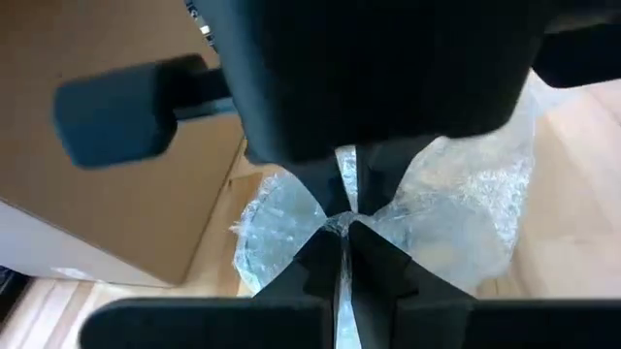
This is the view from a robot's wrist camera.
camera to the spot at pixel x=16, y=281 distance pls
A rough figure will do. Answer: 0.41 meters
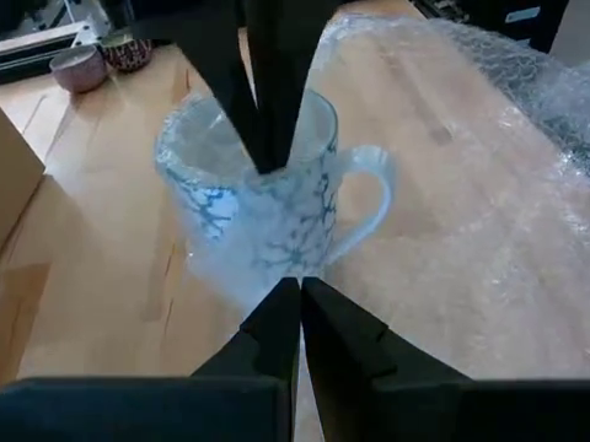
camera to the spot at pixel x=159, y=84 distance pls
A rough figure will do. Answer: 0.45 meters
